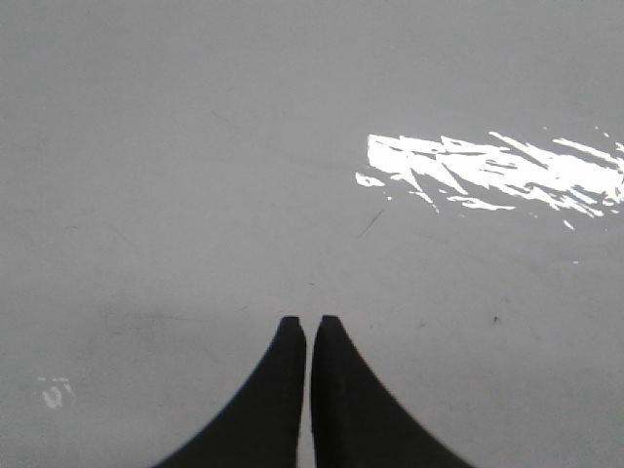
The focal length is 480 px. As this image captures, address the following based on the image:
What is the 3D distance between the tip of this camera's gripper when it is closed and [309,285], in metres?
0.095

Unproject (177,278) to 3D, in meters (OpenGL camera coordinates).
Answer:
(-0.059, -0.028, -0.212)

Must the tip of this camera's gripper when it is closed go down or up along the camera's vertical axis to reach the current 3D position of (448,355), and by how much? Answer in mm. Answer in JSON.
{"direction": "down", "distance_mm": 25}

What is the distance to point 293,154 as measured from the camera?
0.236 meters

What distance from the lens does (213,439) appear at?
67mm

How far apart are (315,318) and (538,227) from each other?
0.363ft

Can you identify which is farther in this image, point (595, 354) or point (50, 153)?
point (50, 153)

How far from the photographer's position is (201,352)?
7.84 inches

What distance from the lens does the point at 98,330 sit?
7.99 inches

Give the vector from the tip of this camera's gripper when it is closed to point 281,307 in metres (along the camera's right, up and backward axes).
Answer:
(-0.013, -0.007, -0.091)

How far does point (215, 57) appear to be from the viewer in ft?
0.837

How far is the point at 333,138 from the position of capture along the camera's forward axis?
0.785ft

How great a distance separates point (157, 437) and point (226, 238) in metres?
0.084

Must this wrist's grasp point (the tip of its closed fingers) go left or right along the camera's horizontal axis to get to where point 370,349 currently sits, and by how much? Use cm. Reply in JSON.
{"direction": "right", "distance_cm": 2.4}

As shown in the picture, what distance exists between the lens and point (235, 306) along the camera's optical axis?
20.7 cm

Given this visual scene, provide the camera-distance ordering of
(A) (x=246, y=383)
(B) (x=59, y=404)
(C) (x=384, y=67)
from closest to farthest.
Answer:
(A) (x=246, y=383), (B) (x=59, y=404), (C) (x=384, y=67)

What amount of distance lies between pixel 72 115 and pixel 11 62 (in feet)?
0.155

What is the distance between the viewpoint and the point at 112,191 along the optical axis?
22.7 cm

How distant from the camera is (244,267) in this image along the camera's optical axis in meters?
0.214

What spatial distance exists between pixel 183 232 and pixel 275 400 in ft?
0.505

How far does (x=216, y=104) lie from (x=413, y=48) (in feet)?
0.359

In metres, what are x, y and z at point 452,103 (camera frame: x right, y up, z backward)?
(0.072, 0.057, -0.248)

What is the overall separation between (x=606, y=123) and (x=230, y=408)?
0.800ft

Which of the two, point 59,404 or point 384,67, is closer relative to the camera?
point 59,404

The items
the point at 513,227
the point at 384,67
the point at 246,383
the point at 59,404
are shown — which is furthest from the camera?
the point at 384,67

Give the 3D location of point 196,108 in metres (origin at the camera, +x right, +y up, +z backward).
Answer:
(-0.059, 0.054, -0.244)

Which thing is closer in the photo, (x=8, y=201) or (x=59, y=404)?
(x=59, y=404)
